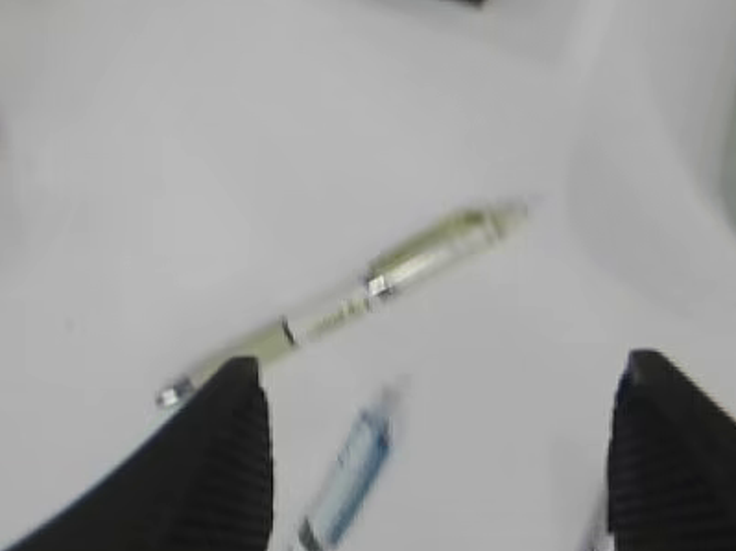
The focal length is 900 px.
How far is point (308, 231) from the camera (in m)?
0.331
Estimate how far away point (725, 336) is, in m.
0.320
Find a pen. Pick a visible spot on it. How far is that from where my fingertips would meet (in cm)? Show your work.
Where the fingertips would meet: pixel (434, 379), depth: about 12.1 cm
Pen: pixel (465, 233), depth: about 32.1 cm
Forward = object depth - fingertip depth = 32.1 - 12.1 = 20.0 cm
Right of the fingertips: about 0.9 cm
Down from the fingertips: about -1.0 cm
Total distance = sqrt(forward^2 + right^2 + down^2) = sqrt(20.0^2 + 0.9^2 + (-1.0)^2) = 20.0 cm
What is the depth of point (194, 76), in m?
0.338
